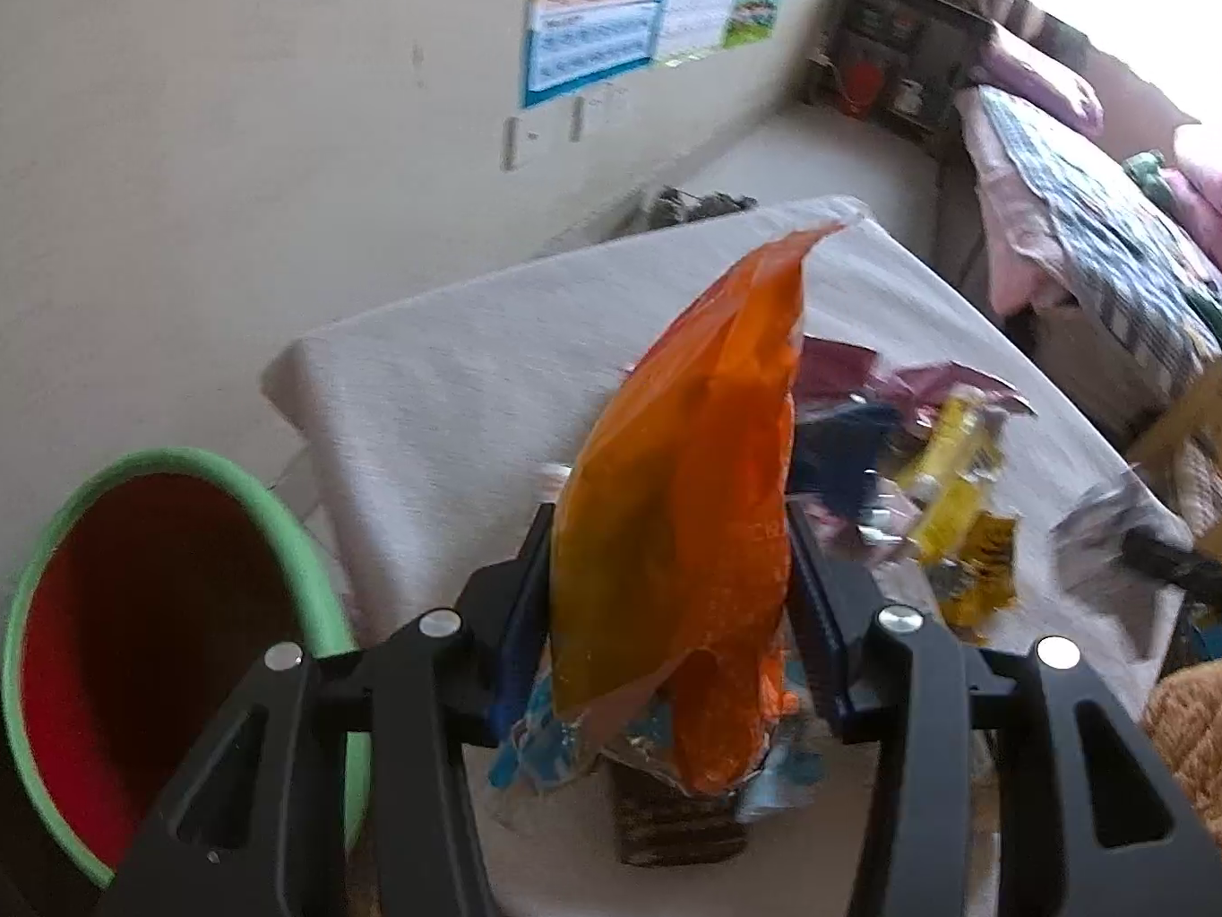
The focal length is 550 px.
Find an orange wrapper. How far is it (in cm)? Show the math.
Position in the image: (686, 497)
Edge pixels: (565, 484), (785, 511)
Span in pixels = sqrt((785 - 565)^2 + (511 - 484)^2) = 222 px
Actual span ≈ 3.7 cm
Distance from the camera = focal length * actual span / span in pixels = 550 * 3.7 / 222 = 9.2 cm
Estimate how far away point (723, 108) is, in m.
1.452
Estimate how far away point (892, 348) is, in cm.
40.9
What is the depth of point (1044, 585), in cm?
28.4
